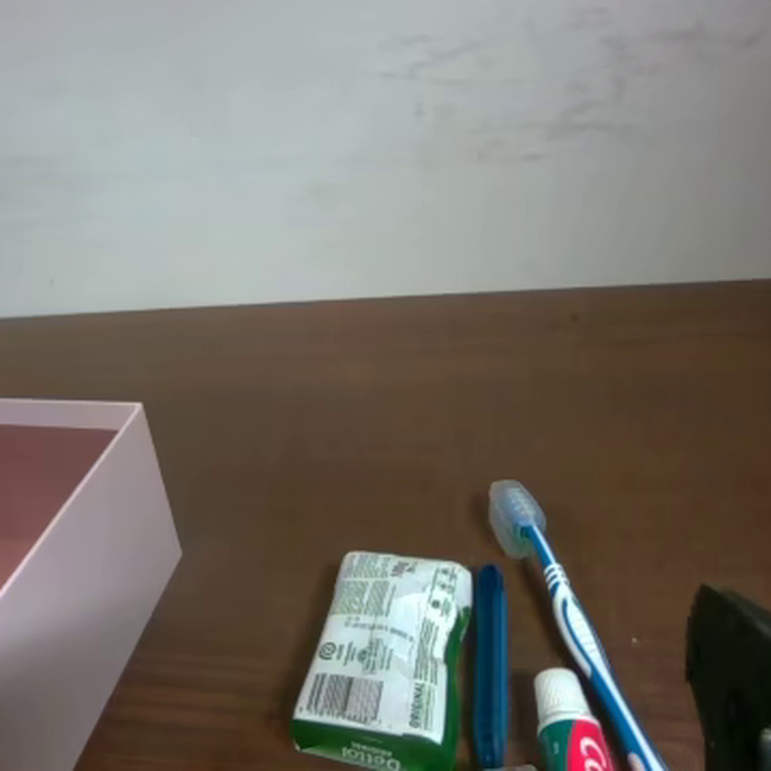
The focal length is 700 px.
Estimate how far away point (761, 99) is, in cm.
50.8
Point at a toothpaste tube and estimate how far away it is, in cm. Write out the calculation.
Pixel: (570, 729)
Endpoints: (538, 734), (593, 715)
Apparent size = sqrt((593 - 538)^2 + (734 - 715)^2) = 58 px
Real size: about 1.9 cm
Distance = focal length * real size / apparent size = 700 * 1.9 / 58 = 22.9 cm
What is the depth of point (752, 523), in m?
0.335
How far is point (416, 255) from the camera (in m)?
0.601
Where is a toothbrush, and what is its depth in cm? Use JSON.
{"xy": [517, 515], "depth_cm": 32.5}
